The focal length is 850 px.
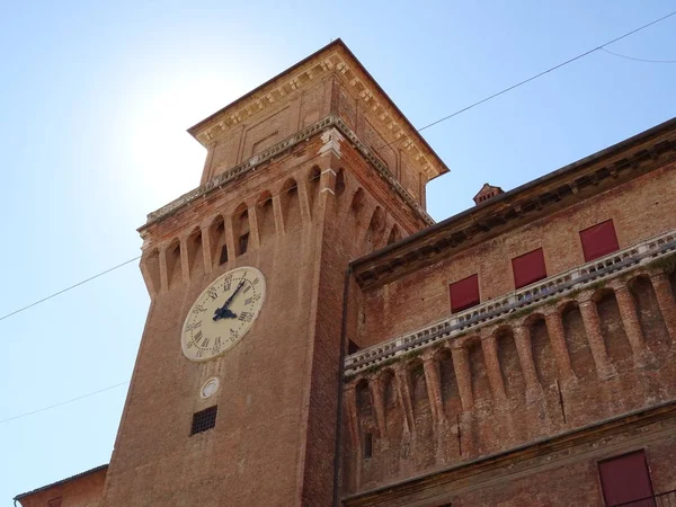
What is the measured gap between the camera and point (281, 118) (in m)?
30.9

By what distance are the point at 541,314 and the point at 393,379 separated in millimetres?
4131

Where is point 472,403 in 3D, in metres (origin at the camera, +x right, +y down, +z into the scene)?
(3.08, 3.44, 19.55)

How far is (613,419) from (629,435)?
1.35 feet

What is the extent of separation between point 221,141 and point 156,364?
35.1 ft

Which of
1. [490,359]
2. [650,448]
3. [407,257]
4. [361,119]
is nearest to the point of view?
[650,448]

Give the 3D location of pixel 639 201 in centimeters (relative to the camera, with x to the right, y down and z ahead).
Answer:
(716, -124, 2028)

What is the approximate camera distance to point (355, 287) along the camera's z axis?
2462 centimetres

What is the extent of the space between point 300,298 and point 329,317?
3.12 feet

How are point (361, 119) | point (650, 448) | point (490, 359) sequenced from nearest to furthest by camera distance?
point (650, 448), point (490, 359), point (361, 119)

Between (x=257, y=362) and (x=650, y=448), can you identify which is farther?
(x=257, y=362)

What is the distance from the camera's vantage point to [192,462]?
70.7 feet

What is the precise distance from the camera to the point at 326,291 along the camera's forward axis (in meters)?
23.0

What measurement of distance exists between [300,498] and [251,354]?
507cm

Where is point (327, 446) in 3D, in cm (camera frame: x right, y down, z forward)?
(-26, 461, 2039)

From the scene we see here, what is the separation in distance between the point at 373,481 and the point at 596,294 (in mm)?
6701

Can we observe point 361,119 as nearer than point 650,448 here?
No

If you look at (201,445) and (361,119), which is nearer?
(201,445)

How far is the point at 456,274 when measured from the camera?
2283cm

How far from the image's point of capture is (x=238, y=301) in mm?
24469

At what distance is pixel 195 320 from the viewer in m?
25.1

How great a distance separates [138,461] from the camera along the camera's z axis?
74.9 ft

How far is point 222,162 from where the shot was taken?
31375 mm
